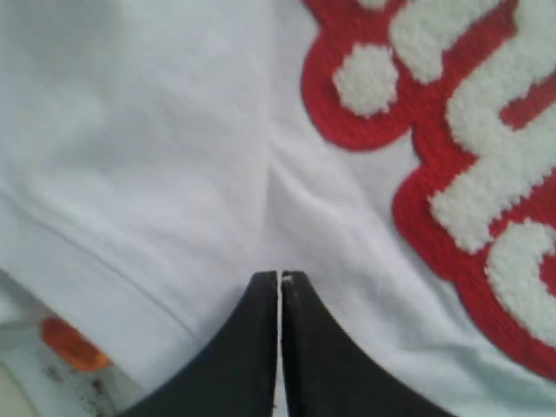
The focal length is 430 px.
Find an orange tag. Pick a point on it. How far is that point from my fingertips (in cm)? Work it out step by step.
Where the fingertips would meet: pixel (282, 303), depth ≈ 12.0 cm
Orange tag: pixel (74, 343), depth ≈ 15.0 cm
Ahead = object depth - fingertip depth = 15.0 - 12.0 = 3.0 cm
Right of the fingertips ≈ -7.2 cm
Down from the fingertips ≈ 2.2 cm
Distance = √(ahead² + right² + down²) = √(3.0² + (-7.2)² + 2.2²) = 8.1 cm
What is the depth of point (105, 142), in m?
0.141
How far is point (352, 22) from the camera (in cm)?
13.2
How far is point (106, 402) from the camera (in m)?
0.159
